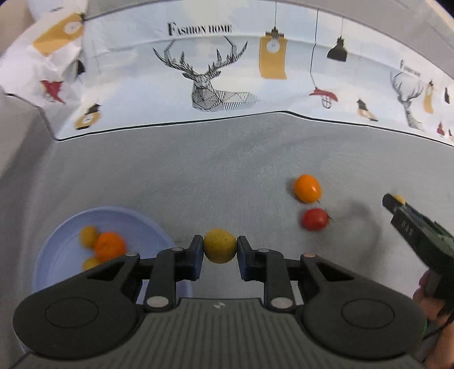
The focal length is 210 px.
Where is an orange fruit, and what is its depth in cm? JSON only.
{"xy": [307, 189], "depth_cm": 26.1}
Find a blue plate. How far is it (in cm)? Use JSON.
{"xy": [51, 272], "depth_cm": 18.1}
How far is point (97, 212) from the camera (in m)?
0.219
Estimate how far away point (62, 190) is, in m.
0.255
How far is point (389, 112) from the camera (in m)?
0.417
